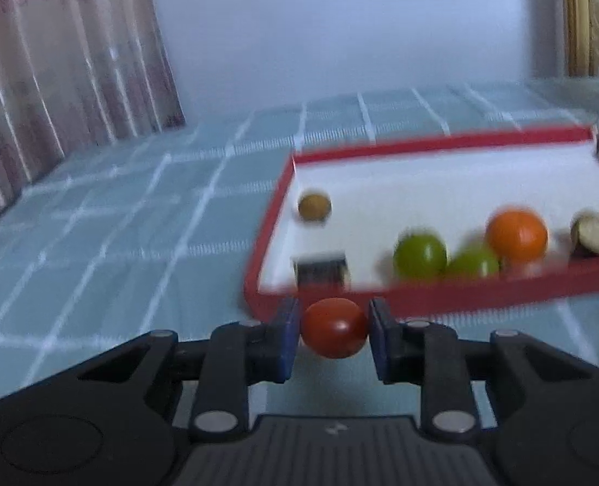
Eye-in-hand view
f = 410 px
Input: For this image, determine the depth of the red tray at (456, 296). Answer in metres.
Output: I'd estimate 0.207 m.
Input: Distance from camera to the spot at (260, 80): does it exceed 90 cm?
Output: yes
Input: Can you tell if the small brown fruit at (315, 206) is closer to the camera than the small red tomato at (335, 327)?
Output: no
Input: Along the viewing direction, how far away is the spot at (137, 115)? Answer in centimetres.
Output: I'd estimate 122.2 cm.
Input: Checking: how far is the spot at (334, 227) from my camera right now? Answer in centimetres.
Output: I'd say 32.1 cm.
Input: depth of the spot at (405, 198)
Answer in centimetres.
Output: The depth is 33.3 cm.
